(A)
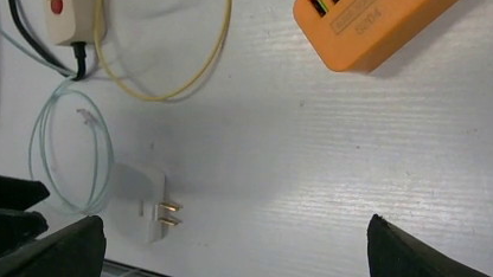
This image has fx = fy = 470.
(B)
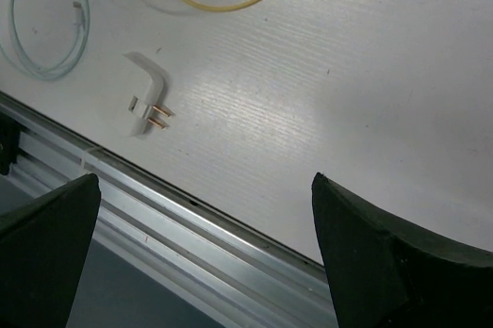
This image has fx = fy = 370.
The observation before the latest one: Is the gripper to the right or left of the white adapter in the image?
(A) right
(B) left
A
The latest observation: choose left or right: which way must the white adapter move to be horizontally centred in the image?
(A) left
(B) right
B
